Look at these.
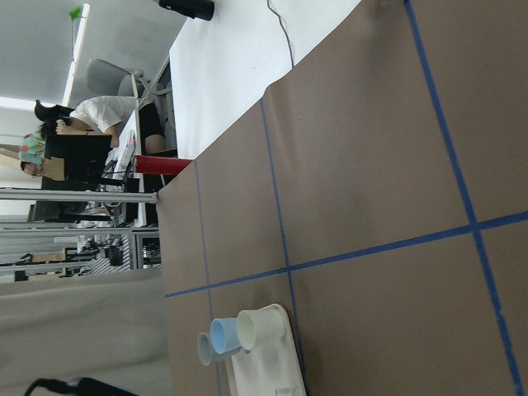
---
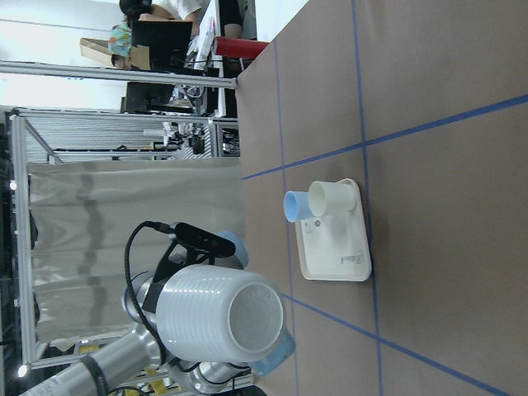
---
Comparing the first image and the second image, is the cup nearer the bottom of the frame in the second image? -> no
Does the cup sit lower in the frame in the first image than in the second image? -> yes
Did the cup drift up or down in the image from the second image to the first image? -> down
